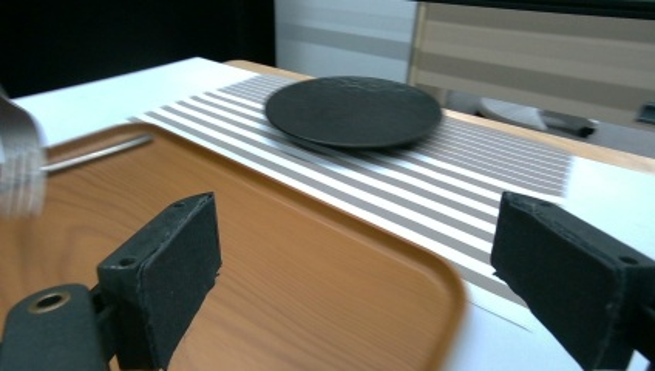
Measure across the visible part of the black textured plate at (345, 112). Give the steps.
Actual size ~ 19.7 cm
Edges: (266, 112), (441, 112)
Size in the image = 441 - 266 = 175 px
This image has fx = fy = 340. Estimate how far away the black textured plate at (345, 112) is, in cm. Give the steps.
Depth = focal length * actual size / size in the image = 340 * 19.7 / 175 = 38.3 cm
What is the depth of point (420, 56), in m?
1.408
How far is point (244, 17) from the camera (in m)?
1.377
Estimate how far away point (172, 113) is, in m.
0.420
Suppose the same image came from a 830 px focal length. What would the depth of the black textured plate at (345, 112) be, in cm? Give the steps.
Depth = focal length * actual size / size in the image = 830 * 19.7 / 175 = 93.4 cm
